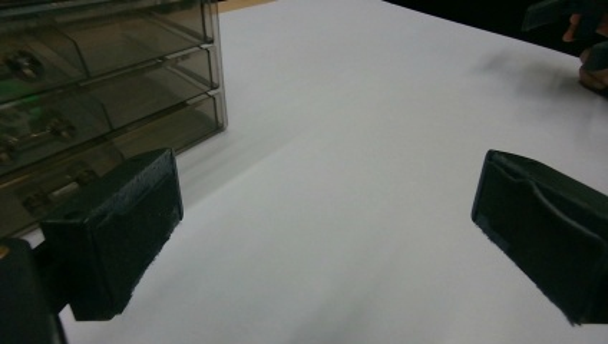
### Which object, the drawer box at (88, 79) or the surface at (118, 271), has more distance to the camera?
The drawer box at (88, 79).

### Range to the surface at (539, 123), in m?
0.308 m.

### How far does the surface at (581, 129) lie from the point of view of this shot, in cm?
30.8 cm.

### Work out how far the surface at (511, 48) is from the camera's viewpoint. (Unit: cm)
46.2 cm.

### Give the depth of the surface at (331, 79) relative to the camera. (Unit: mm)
336 mm.

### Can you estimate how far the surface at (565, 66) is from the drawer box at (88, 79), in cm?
54.9 cm.

